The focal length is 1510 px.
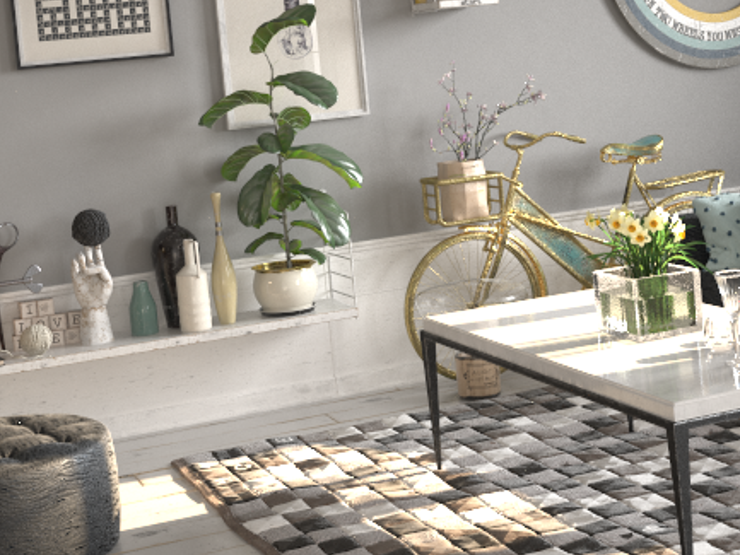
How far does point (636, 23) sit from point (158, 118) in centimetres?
209

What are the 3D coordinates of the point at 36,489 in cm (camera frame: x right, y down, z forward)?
(-88, 55, 412)

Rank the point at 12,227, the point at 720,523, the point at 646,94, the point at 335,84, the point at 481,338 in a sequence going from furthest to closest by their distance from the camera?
the point at 646,94
the point at 335,84
the point at 12,227
the point at 481,338
the point at 720,523

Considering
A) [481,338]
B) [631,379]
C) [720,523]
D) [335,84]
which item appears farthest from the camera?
[335,84]

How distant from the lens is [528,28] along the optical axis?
6181mm

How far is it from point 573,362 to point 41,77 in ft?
8.26

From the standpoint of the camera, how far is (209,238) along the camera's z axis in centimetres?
579

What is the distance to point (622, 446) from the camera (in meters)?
4.89

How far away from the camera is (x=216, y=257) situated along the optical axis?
5580 mm

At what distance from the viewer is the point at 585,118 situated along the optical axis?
6.32 meters

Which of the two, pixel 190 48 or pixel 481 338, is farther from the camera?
pixel 190 48

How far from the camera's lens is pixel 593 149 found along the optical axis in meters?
6.35

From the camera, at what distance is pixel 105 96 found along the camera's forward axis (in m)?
5.59

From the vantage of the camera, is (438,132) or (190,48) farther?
(438,132)

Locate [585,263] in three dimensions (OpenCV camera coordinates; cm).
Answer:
(88, -6, 617)

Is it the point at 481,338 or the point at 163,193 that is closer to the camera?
the point at 481,338

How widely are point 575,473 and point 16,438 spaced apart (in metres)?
1.65

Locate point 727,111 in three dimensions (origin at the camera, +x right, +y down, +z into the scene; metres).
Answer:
(1.57, -0.73, 6.57)

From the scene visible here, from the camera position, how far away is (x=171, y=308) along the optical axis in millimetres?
5616

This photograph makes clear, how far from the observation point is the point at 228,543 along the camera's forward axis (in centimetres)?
440

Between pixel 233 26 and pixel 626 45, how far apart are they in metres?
1.74

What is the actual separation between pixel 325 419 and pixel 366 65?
139 centimetres

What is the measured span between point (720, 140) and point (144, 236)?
101 inches
